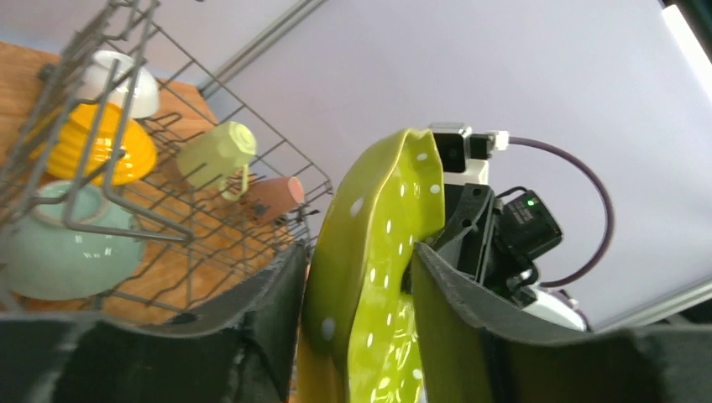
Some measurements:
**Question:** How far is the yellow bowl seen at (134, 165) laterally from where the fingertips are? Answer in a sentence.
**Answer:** Measured left/right from the fingertips, the yellow bowl seen at (134, 165) sits 0.264 meters to the left.

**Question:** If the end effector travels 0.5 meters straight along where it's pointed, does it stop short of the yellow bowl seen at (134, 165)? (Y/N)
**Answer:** N

